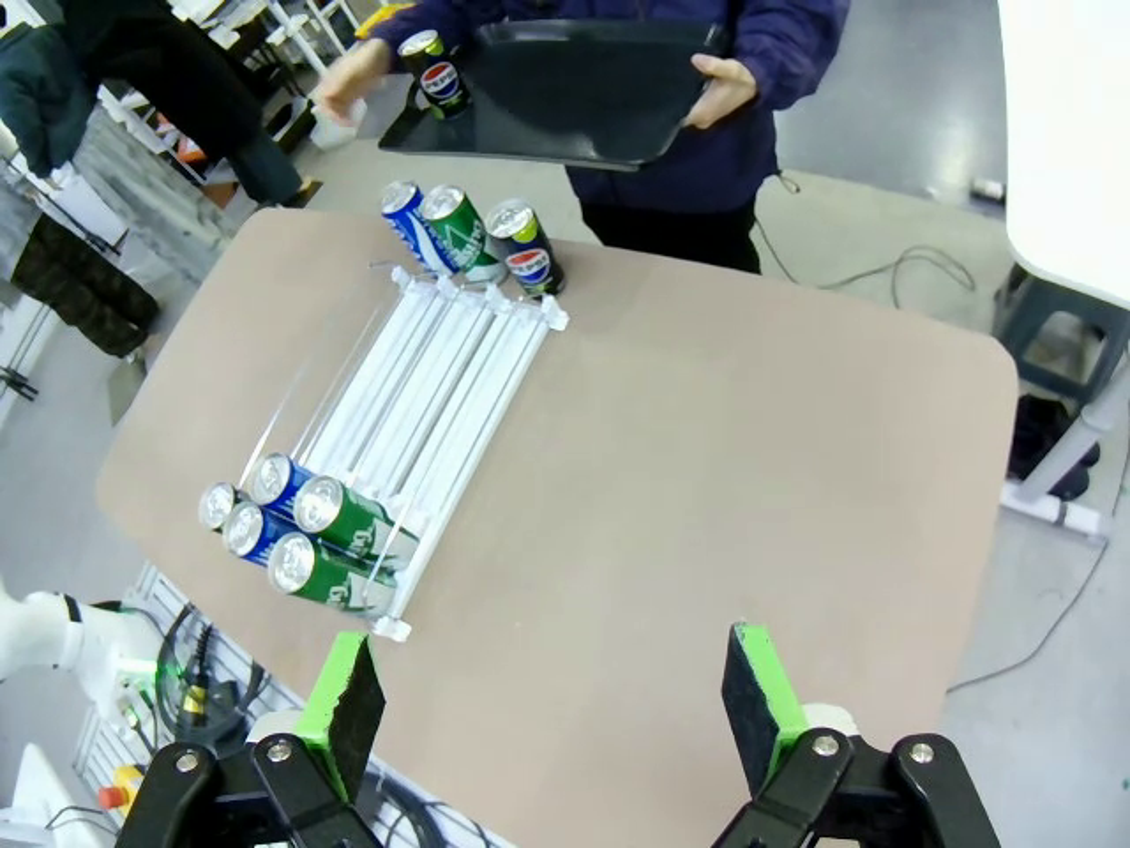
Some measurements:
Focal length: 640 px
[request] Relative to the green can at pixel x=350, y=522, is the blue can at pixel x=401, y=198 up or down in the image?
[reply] Up
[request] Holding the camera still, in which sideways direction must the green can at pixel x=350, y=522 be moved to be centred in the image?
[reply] Right
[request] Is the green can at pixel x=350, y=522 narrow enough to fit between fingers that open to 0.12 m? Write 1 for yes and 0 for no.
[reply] 1
